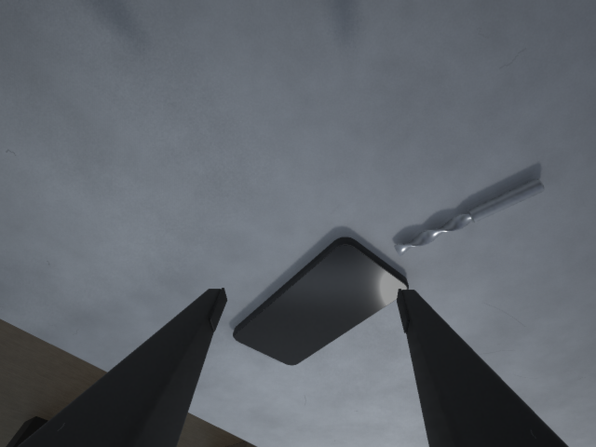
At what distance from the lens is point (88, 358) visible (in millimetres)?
321

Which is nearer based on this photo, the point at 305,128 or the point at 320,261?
the point at 305,128

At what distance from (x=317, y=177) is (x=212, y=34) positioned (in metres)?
0.088

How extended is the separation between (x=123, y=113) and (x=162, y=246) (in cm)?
9.3

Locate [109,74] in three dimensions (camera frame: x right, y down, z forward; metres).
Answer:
(-0.094, -0.076, 0.160)

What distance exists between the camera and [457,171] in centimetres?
16.9

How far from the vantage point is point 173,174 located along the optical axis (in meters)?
0.190

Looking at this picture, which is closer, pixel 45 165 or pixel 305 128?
pixel 305 128

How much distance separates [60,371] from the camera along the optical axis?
2.047 meters

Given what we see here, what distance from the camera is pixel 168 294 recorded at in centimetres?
25.5

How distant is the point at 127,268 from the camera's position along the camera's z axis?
0.791ft

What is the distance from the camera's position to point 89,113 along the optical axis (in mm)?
173

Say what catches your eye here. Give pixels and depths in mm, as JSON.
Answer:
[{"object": "phone", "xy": [321, 303], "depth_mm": 233}]

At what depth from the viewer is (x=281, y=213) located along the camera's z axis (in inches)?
7.81

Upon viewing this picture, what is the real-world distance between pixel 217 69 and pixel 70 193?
13.1cm

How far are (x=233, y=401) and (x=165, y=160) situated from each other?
0.299 metres

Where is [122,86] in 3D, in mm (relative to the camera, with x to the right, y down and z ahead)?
(-90, -71, 163)
